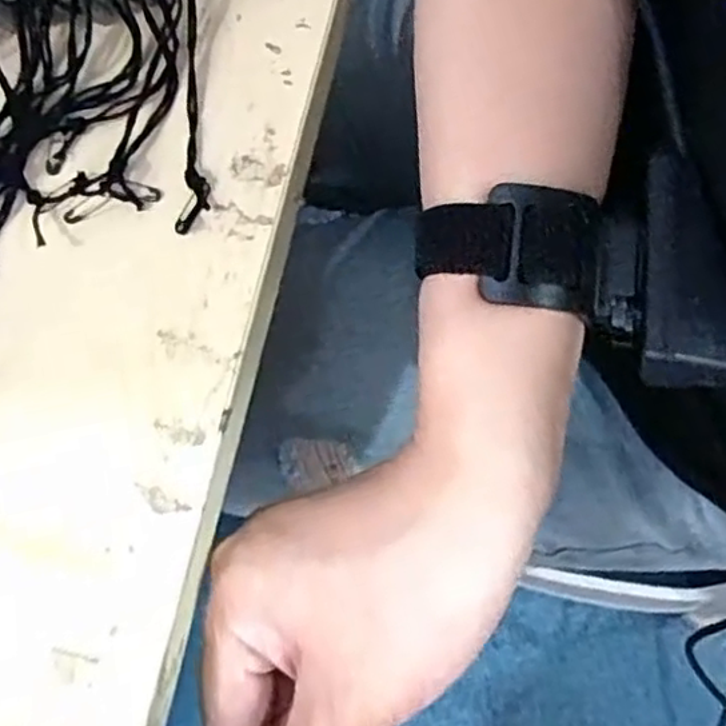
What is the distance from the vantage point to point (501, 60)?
0.782 feet

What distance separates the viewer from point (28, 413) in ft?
0.793

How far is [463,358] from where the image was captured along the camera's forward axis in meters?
0.231

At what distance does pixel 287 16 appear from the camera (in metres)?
0.273

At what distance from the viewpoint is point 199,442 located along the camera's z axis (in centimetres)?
23.8

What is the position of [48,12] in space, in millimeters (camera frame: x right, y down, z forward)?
(-113, -125, 266)

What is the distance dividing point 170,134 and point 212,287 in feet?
0.190

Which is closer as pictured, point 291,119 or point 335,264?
point 291,119

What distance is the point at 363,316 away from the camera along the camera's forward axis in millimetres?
415

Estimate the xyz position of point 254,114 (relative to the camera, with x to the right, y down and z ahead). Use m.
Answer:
(-0.037, -0.086, 0.261)

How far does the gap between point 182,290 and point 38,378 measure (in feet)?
0.157

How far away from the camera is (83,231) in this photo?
0.834 ft

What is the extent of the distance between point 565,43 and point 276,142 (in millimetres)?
99

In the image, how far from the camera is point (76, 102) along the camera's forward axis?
26.3 cm

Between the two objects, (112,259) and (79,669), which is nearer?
(79,669)

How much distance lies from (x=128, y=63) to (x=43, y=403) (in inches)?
4.69

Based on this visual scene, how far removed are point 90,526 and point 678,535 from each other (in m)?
0.276

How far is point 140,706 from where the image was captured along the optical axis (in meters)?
0.223

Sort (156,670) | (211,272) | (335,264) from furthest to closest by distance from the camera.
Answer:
(335,264) → (211,272) → (156,670)

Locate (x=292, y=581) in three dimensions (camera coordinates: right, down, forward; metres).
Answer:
(-0.018, 0.053, 0.231)

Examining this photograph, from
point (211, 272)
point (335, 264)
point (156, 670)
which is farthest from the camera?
point (335, 264)

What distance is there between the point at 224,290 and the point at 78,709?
111mm

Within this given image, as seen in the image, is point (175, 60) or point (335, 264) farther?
point (335, 264)
